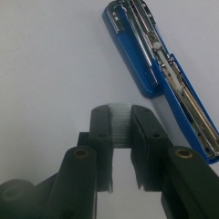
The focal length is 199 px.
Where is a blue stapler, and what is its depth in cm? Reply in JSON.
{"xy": [155, 64], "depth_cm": 20.3}
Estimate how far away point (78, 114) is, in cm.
20.6
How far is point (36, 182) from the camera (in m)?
0.179
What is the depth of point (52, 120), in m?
0.201
